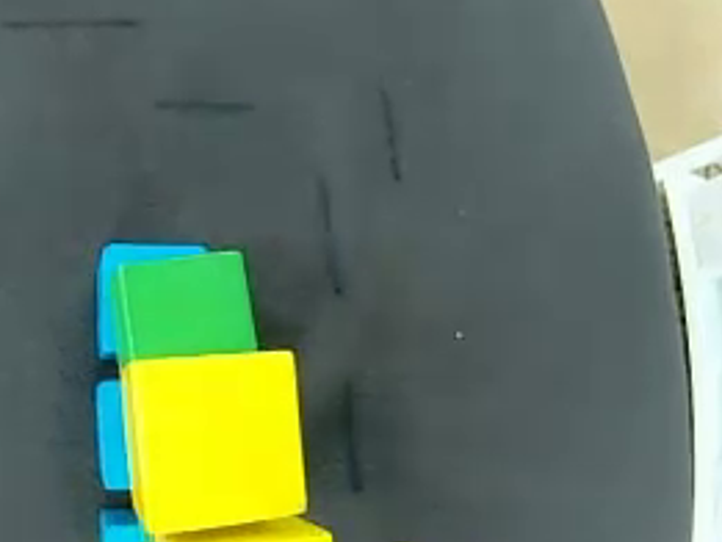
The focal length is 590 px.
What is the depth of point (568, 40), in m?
0.27
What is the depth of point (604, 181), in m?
0.27
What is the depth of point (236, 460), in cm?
10.0
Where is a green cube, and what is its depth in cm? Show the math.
Location: (181, 308)
Opposite edges: (118, 313), (251, 300)
Span in pixels = √((251 - 118)² + (313 - 300)²) = 134 px
Real span ≈ 3.0 cm
Distance from the camera = focal length · real span / span in pixels = 590 · 3.0 / 134 = 13.2 cm
